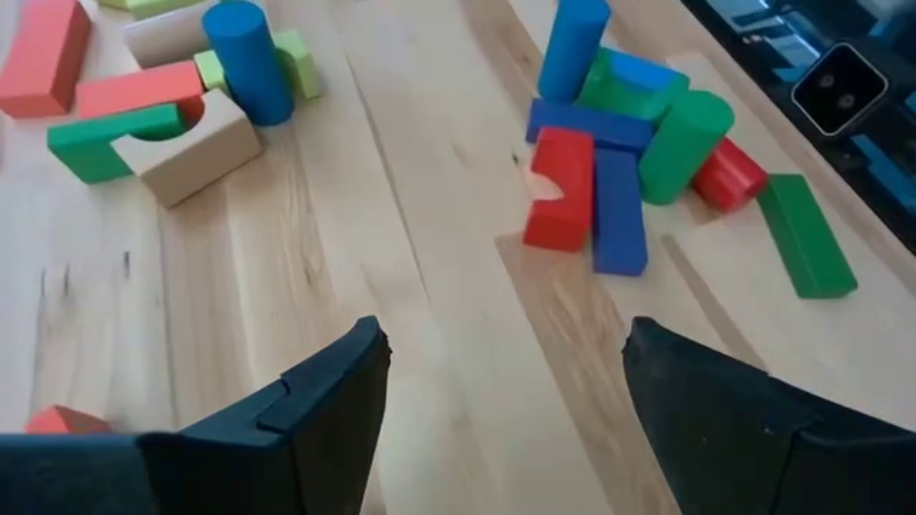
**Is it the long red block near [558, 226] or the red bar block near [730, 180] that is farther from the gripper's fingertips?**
The red bar block

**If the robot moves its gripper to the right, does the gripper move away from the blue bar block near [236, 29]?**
Yes

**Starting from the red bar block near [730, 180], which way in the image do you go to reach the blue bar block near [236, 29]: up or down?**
Up

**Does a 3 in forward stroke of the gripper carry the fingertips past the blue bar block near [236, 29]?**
No

